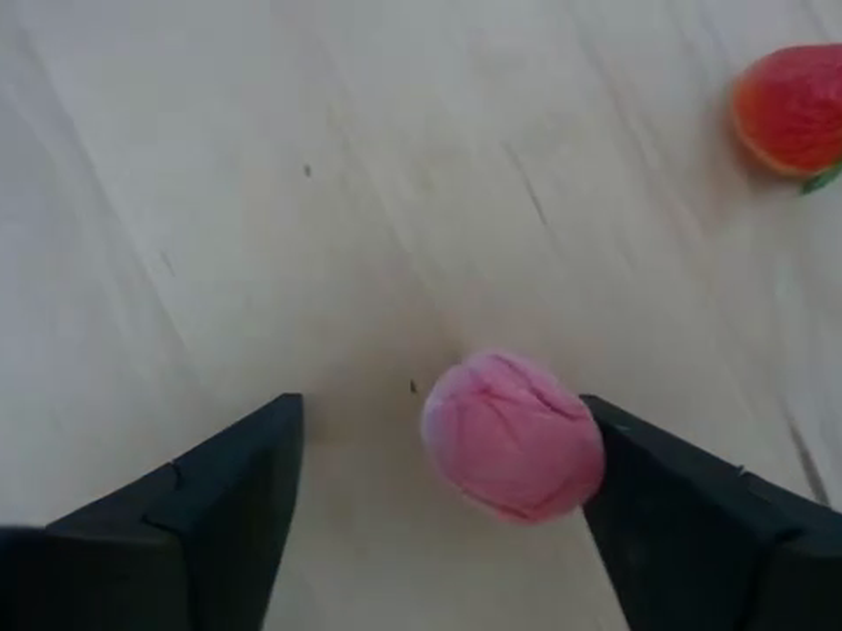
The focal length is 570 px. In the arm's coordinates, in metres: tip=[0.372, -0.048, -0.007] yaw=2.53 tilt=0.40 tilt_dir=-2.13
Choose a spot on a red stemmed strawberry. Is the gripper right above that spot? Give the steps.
Red stemmed strawberry: pixel (820, 106)
Spot straight below the gripper: (439, 418)
Gap right in the picture: about 0.070 m
Gap up in the picture: about 0.059 m
Picture right, in the arm's axes = (cos(yaw), sin(yaw)) = (cos(2.53), sin(2.53)) = (-0.819, 0.574)
Picture up, in the arm's axes = (-sin(yaw), cos(yaw)) = (-0.574, -0.819)
Move = gap right * picture right + gap up * picture up = 0.070 * (-0.819, 0.574) + 0.059 * (-0.574, -0.819) = (-0.091, -0.008) m
Goal = tip + move = (0.372, -0.048) + (-0.091, -0.008) = (0.281, -0.056) m
Length of the move = sqrt((-0.091)^2 + (-0.008)^2) = 0.091 m
Lined up (within 0.02 m)? 0.091 >= 0.02, so no
